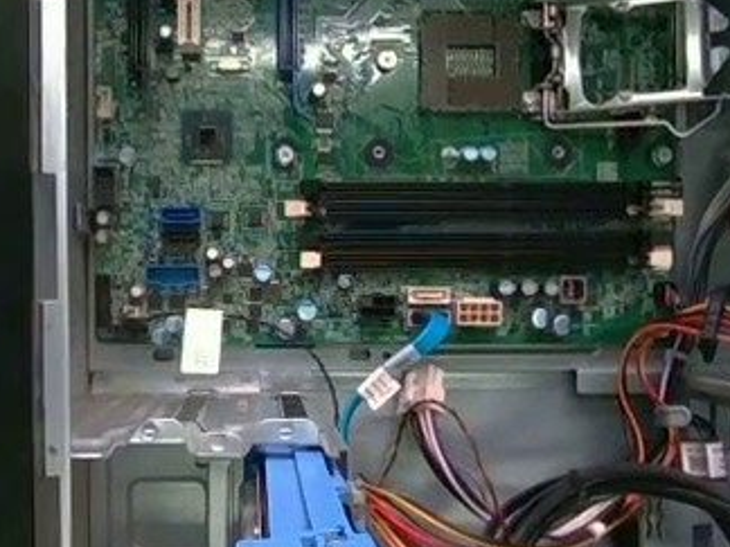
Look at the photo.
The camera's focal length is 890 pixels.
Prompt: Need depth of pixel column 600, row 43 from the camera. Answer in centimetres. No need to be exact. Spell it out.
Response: Thirty-nine centimetres.

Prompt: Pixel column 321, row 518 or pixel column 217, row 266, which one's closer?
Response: Pixel column 321, row 518.

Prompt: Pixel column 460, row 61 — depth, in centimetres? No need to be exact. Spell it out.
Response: Thirty-eight centimetres.

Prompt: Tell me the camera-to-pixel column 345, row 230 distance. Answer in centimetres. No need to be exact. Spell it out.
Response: Thirty-seven centimetres.

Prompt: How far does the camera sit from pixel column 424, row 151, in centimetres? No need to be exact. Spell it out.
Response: Thirty-eight centimetres.

